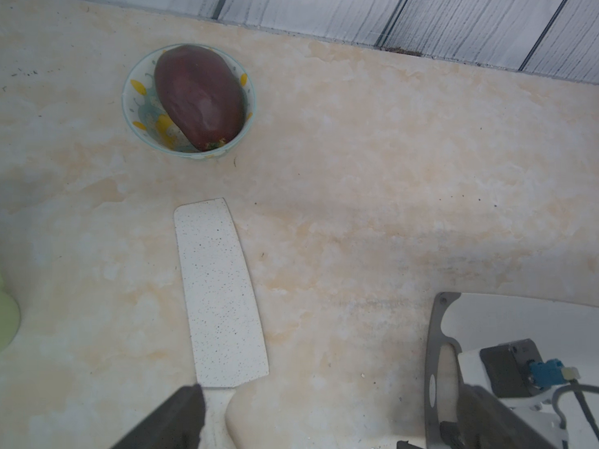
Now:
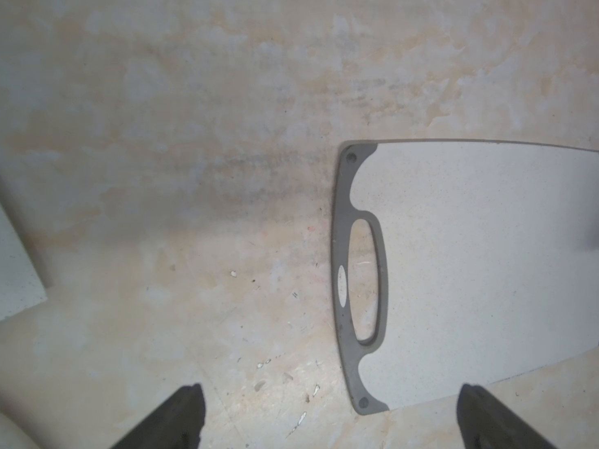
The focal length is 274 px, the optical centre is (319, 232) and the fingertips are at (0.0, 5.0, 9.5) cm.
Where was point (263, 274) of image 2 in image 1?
[381, 379]
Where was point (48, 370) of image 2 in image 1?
[256, 419]
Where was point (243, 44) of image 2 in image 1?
[382, 237]
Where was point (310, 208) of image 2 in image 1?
[414, 337]
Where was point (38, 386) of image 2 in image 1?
[249, 428]
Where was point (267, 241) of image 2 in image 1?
[385, 357]
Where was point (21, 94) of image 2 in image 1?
[276, 261]
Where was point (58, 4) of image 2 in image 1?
[300, 219]
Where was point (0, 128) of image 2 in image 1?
[264, 277]
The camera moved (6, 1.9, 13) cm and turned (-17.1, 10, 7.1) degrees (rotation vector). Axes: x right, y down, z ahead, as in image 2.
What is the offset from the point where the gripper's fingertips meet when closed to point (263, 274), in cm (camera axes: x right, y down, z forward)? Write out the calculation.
In image 1: (381, 379)
Lens distortion: small
With the camera's turn undone = (381, 379) rotated by (17.1, -10, -7.1) degrees = (339, 279)
Parallax in x = 339 - 263 = 76 px
Pixels from centre = 339 - 319 = 20 px
Depth = (focal length * move right - pixels from centre * move ahead) / parallax = (274 * 6 - 20 * 13) / 76 = (1644 - 260) / 76 = 1384 / 76 = 18.2 cm
Right of the camera ≈ -3.8 cm
Down from the camera ≈ 2.6 cm
From the fingertips = (right, down, depth) - fingertips = (-3.8, 2.6, 18.2) - (0.0, 5.0, 9.5) = (-3.8, -2.4, 8.7) cm
Between the fingers? no
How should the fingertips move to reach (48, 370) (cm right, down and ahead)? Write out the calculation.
In image 1: (256, 419)
Lens distortion: small
With the camera's turn undone = (256, 419) rotated by (17.1, -10, -7.1) degrees = (233, 331)
Parallax in x = 233 - 48 = 185 px
Pixels from centre = 233 - 319 = -86 px
Depth = (focal length * move right - pixels from centre * move ahead) / parallax = (274 * 6 - (-86) * 13) / 185 = (1644 - (-1118)) / 185 = 2762 / 185 = 14.9 cm
Right of the camera ≈ -14.8 cm
Down from the camera ≈ 7.0 cm
From the fingertips = (right, down, depth) - fingertips = (-14.8, 7.0, 14.9) - (0.0, 5.0, 9.5) = (-14.8, 2.0, 5.4) cm
Between the fingers? no
